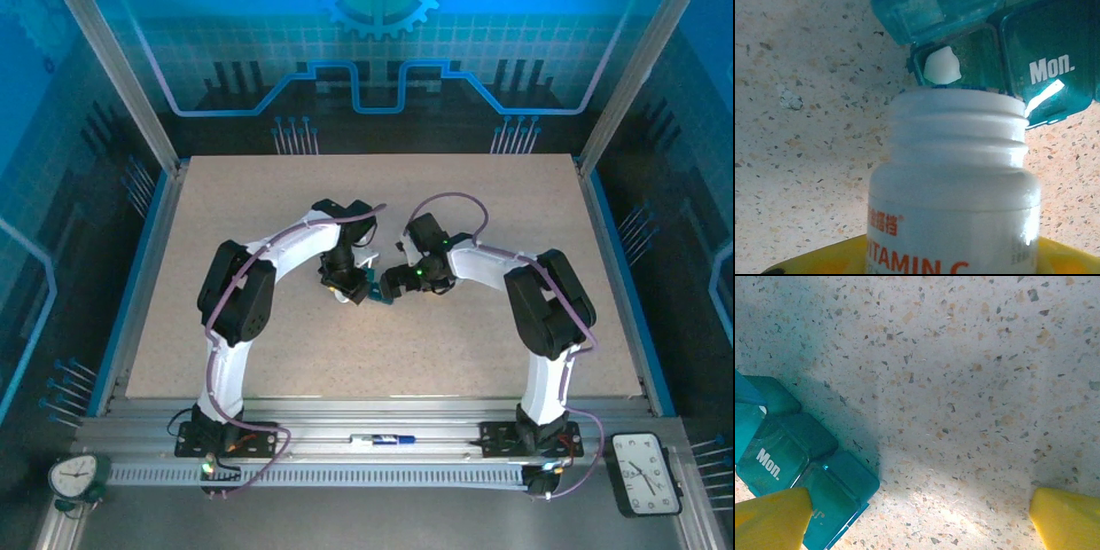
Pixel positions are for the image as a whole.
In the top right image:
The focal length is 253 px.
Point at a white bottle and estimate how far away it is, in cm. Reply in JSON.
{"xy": [954, 216], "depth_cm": 4.6}
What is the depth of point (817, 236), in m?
0.132
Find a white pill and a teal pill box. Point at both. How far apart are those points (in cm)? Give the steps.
White pill: pixel (942, 66), depth ≈ 8.3 cm
Teal pill box: pixel (1046, 54), depth ≈ 7.8 cm
Offset in the image plane ≈ 3.2 cm
Depth offset = 8.3 - 7.8 = 0.5 cm
Total distance = √(offset in the image plane² + depth offset²) = √(3.2² + 0.5²) = 3.2 cm
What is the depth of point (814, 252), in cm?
7.1
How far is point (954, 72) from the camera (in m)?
0.085
